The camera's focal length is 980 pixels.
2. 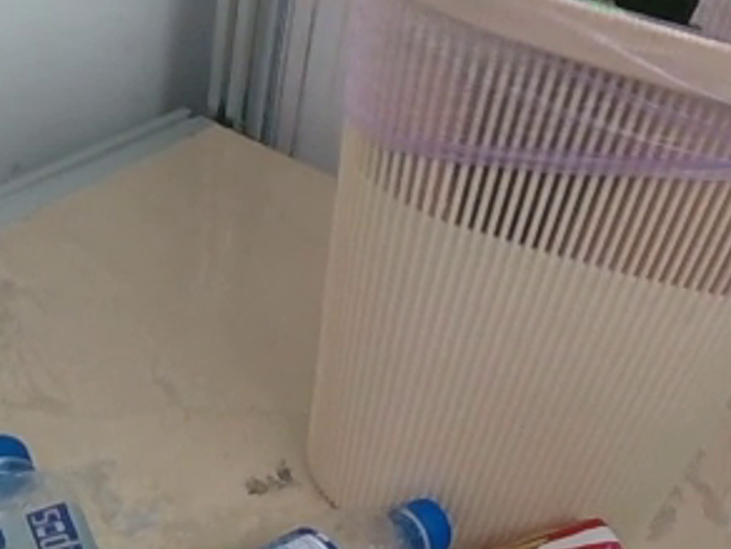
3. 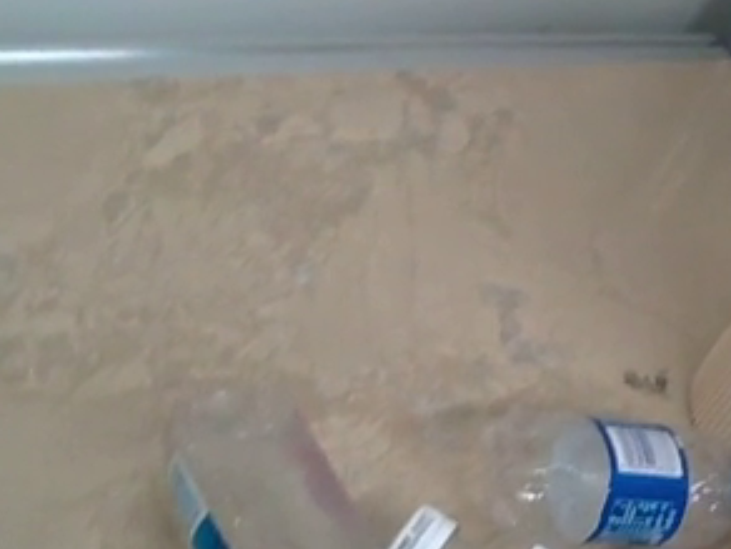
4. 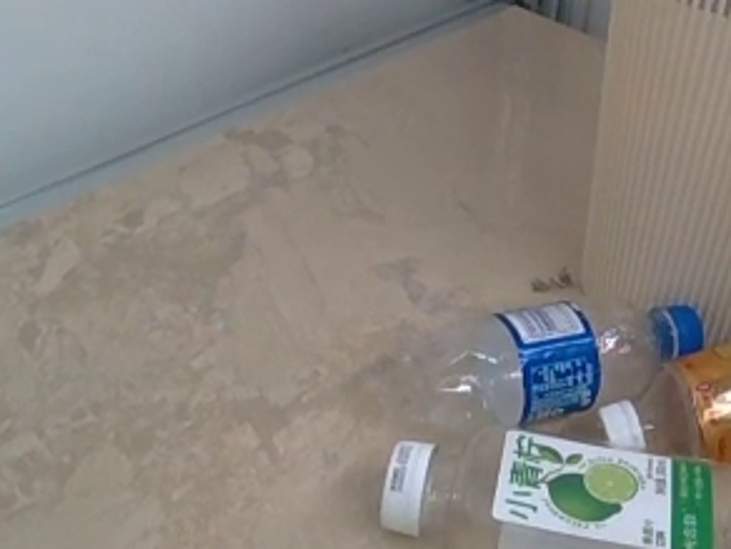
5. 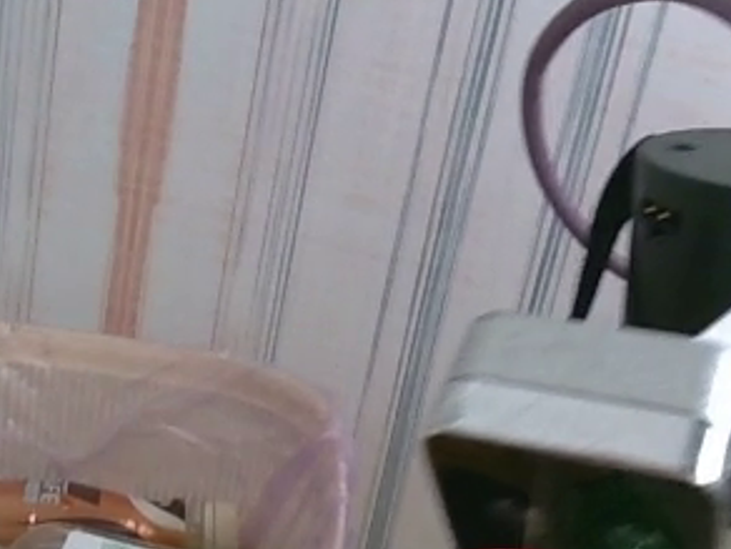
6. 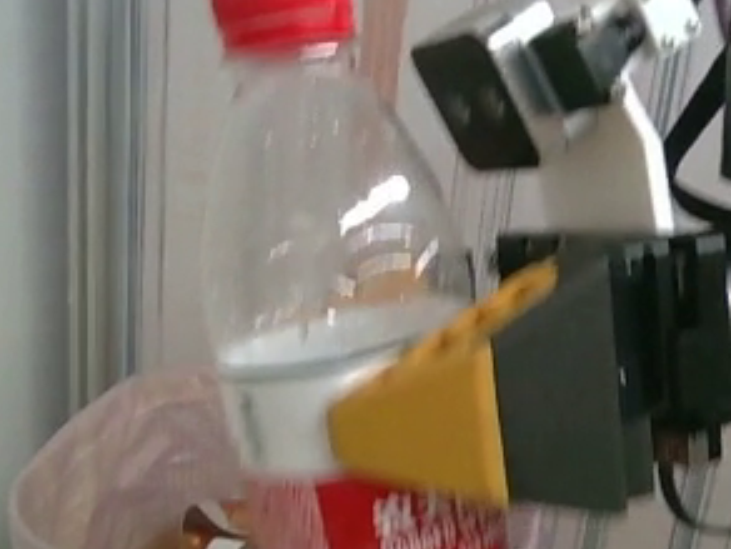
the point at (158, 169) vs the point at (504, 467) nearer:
the point at (504, 467)
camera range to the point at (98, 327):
92.3 centimetres
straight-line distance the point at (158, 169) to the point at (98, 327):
15.9 centimetres
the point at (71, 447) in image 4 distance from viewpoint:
47.8 centimetres
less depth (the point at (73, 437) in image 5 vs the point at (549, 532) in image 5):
the point at (549, 532) in image 5
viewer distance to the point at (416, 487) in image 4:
41.0 centimetres
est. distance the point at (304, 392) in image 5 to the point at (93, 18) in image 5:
33.9 centimetres
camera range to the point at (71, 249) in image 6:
91.5 centimetres
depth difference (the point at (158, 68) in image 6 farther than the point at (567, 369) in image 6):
64.7 centimetres
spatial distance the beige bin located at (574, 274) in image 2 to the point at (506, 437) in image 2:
9.9 centimetres
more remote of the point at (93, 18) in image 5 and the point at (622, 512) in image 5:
the point at (93, 18) in image 5
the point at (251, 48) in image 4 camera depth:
83.6 centimetres
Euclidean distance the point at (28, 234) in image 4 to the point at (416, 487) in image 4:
32.1 centimetres
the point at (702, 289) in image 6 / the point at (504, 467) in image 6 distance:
6.9 centimetres
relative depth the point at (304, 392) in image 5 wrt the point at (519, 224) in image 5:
-14.4 centimetres
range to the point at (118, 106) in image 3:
55.6 centimetres
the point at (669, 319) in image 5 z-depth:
20.8 centimetres
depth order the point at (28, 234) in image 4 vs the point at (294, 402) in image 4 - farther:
the point at (28, 234) in image 4
